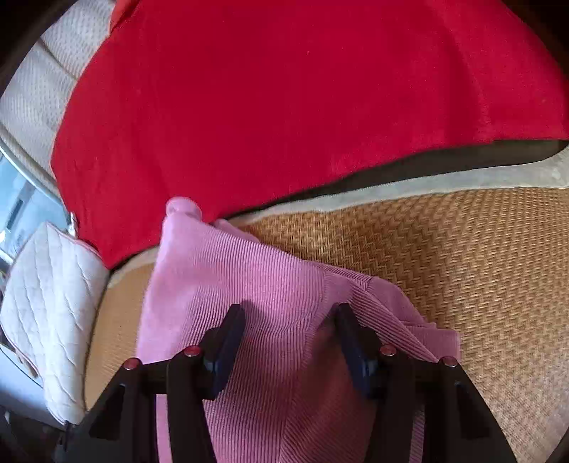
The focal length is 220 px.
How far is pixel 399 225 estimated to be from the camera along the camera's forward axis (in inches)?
6.90

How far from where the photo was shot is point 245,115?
0.21 meters

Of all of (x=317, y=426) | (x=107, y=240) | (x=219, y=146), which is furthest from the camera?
(x=107, y=240)

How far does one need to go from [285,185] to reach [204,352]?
20.1cm

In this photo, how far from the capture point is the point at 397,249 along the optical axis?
0.546 feet

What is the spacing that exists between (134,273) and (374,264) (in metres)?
0.41

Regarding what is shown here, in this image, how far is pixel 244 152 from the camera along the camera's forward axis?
0.23 meters

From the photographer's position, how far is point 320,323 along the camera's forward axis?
11.5 centimetres

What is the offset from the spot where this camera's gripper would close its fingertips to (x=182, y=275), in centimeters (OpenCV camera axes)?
(-6.9, -2.0, 0.1)

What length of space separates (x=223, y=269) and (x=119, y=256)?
1.528 feet

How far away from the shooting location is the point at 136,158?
0.28m

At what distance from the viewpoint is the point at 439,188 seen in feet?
0.56

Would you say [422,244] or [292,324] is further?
[422,244]

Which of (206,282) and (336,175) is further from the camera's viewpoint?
(336,175)

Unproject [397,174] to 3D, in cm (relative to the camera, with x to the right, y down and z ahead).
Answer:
(11.1, -7.5, 19.1)

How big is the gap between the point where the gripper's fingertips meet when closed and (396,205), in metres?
0.14

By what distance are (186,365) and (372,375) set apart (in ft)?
0.22

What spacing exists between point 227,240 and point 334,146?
0.14 m

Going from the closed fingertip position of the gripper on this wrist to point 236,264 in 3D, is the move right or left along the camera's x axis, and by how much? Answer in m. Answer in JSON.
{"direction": "left", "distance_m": 0.032}

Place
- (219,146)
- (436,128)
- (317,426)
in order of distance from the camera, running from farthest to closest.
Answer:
(219,146) > (436,128) > (317,426)

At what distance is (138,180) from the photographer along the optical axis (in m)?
0.30

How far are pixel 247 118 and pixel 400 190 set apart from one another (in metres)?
0.18

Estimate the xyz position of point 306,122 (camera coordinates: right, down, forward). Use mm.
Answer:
(20, -129, 195)

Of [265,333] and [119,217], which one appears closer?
[265,333]

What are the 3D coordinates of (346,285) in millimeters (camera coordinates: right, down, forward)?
(34, 21, 122)

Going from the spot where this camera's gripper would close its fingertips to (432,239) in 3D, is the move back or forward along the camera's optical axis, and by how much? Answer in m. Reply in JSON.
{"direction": "forward", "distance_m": 0.025}

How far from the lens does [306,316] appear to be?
0.381 ft
